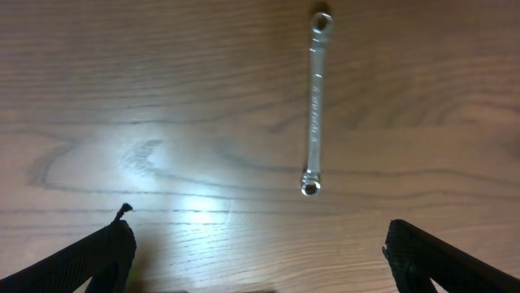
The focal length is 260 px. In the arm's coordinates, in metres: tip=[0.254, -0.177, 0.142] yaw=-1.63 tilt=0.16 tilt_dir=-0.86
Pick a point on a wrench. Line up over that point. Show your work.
Wrench: pixel (322, 19)
Going straight down, the gripper lands at: (238, 130)
Error right in the picture: about 0.068 m
Error up in the picture: about 0.093 m
Picture right, in the arm's axes = (cos(yaw), sin(yaw)) = (cos(-1.63), sin(-1.63)) = (-0.059, -0.998)
Picture up, in the arm's axes = (-sin(yaw), cos(yaw)) = (0.998, -0.059)
Move = error right * picture right + error up * picture up = 0.068 * (-0.059, -0.998) + 0.093 * (0.998, -0.059) = (0.089, -0.073) m
Goal = tip + move = (0.254, -0.177) + (0.089, -0.073) = (0.343, -0.250) m
Length of the move = sqrt(0.089^2 + (-0.073)^2) = 0.115 m
Lined up to begin with (within 0.02 m)? 0.115 >= 0.02, so no
